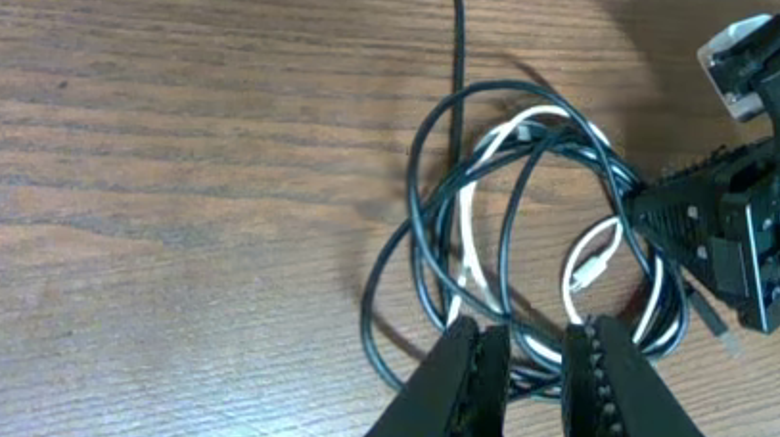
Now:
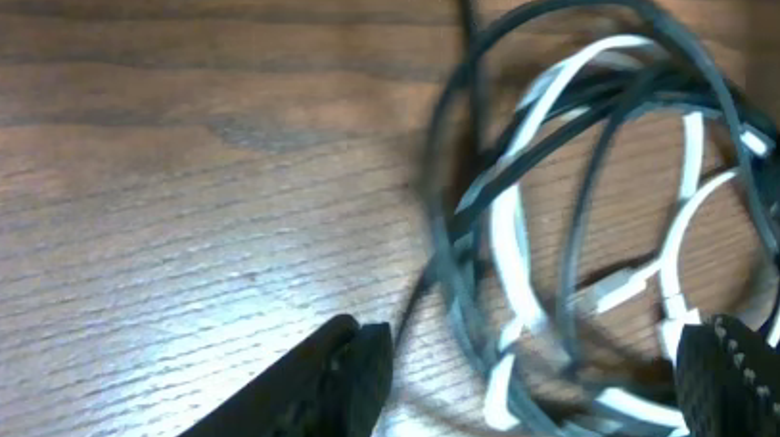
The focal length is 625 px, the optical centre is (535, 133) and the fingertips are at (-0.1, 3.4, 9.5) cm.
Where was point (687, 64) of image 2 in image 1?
[579, 128]
